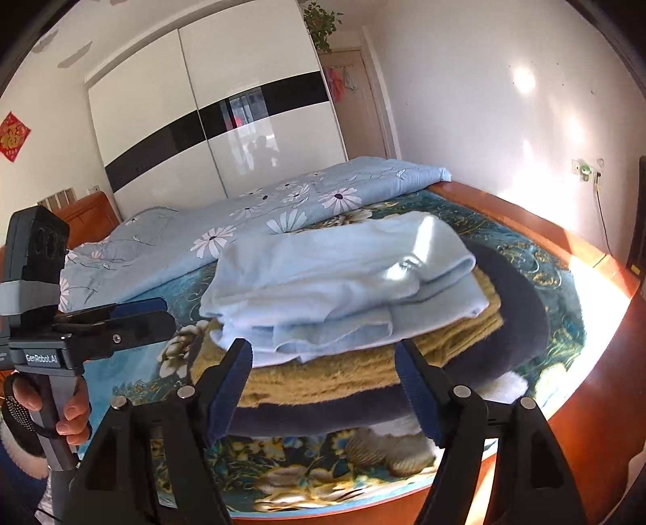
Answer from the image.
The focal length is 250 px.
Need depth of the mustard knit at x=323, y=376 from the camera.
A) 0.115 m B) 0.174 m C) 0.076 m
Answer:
B) 0.174 m
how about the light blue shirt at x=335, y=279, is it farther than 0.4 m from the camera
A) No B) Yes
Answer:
A) No
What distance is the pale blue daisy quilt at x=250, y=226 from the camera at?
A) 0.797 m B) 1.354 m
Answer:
A) 0.797 m
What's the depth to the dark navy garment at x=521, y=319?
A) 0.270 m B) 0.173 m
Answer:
B) 0.173 m
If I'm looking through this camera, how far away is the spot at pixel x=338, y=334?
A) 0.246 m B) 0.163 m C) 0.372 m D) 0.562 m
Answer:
B) 0.163 m
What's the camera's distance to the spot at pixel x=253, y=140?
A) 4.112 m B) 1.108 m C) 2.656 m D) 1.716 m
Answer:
D) 1.716 m
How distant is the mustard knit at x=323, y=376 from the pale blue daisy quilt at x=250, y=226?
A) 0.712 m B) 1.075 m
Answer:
A) 0.712 m
